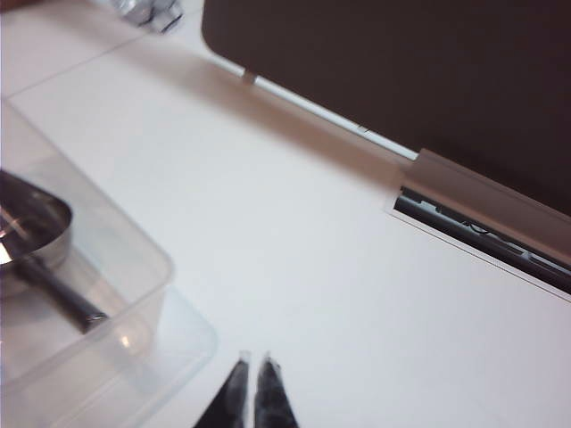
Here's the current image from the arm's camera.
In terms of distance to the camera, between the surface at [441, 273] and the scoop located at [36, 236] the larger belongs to the surface at [441, 273].
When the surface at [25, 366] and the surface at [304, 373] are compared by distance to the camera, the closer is the surface at [25, 366].
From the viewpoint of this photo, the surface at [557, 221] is 23.2 inches away.
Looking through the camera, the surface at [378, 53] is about 22.3 inches away.
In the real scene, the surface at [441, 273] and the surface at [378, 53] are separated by 12.2 inches, point to point.
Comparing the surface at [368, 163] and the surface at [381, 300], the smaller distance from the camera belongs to the surface at [381, 300].
